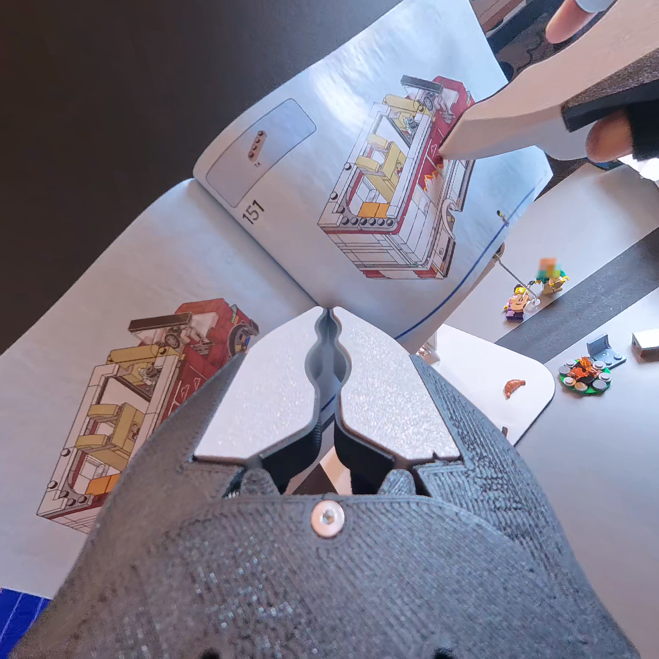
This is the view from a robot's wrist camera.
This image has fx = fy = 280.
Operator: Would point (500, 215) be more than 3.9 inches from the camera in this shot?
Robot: yes
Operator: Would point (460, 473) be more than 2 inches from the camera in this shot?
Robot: yes
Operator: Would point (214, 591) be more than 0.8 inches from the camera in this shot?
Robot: yes
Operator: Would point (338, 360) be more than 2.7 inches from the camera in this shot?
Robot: yes
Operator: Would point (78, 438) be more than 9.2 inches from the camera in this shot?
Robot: no
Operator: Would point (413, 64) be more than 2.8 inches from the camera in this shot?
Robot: yes
